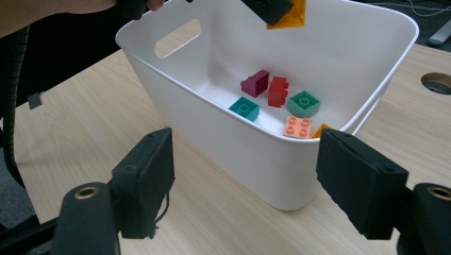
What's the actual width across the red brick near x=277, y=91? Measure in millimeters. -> That'd be about 27 millimeters.
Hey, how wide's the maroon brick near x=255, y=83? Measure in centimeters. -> Best guess: 4.2 centimeters.
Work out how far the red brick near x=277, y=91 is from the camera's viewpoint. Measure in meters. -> Roughly 0.322 meters from the viewpoint.
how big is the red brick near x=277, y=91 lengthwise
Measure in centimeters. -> close to 4.4 centimeters
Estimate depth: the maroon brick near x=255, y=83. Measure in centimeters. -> I'd say 33.8 centimeters.
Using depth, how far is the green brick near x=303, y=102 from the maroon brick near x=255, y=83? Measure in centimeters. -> roughly 7.3 centimeters
